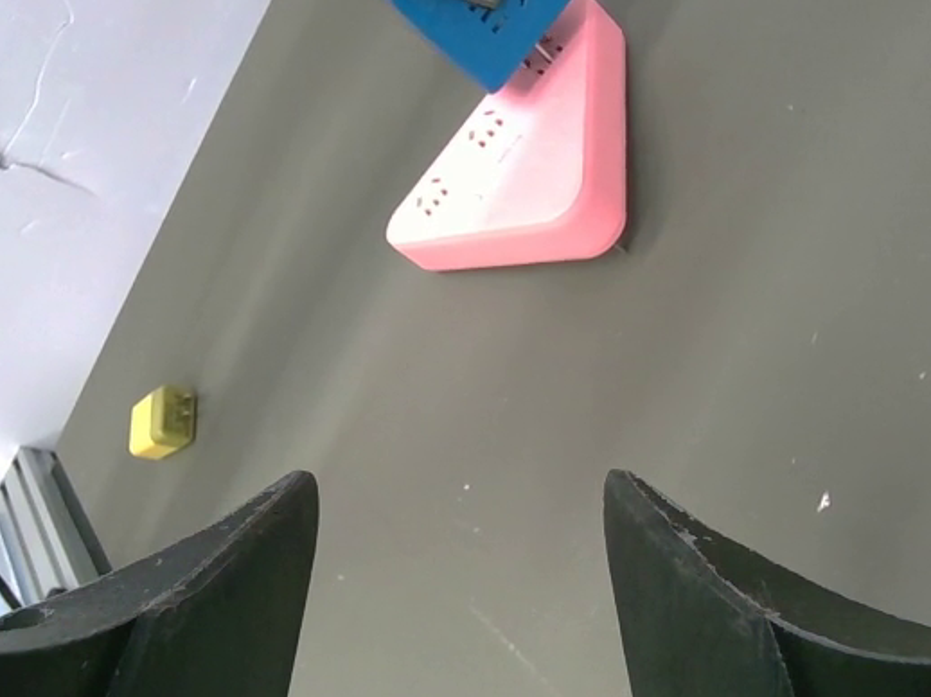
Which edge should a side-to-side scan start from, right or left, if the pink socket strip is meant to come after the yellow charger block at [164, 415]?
left
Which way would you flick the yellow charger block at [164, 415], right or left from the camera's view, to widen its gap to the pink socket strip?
left
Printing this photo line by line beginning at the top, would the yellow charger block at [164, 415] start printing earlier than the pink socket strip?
no
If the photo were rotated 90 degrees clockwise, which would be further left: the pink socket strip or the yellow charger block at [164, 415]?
the yellow charger block
